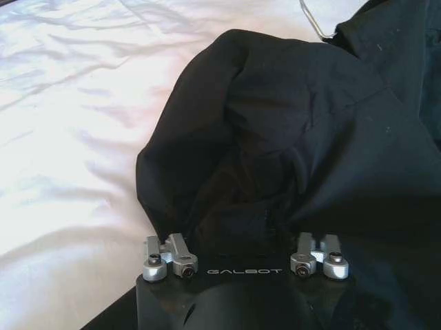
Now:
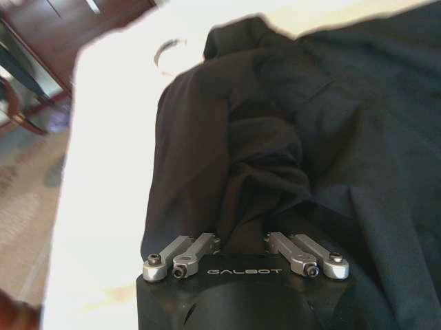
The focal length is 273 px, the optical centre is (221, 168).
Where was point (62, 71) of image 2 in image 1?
out of view
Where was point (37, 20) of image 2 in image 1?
out of view
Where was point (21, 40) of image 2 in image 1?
out of view
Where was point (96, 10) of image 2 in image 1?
out of view
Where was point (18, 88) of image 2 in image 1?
out of view
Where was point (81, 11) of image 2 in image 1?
out of view
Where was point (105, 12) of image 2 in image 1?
out of view
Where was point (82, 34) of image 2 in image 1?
out of view
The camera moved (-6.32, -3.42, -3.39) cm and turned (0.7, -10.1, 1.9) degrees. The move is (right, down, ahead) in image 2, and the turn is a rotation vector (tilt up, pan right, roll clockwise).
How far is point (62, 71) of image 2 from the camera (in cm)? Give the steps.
In image 1: out of view, so can't triangulate
Depth by eye: about 246.2 cm
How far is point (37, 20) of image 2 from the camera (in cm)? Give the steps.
In image 1: out of view, so can't triangulate
Depth by eye: about 219.3 cm
